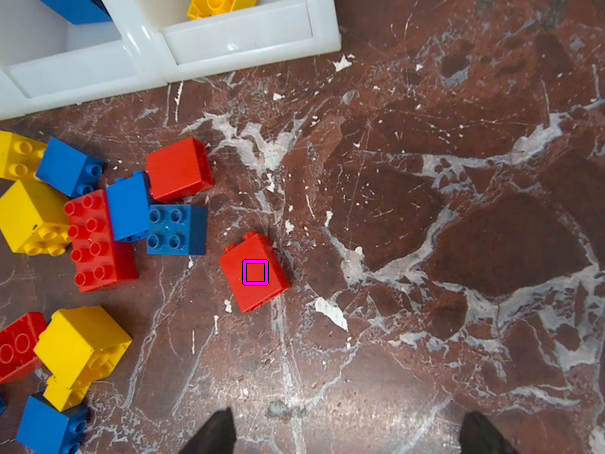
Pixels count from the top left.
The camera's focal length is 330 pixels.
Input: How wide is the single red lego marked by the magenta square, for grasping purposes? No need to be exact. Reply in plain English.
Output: The single red lego marked by the magenta square is roughly 35 millimetres across.
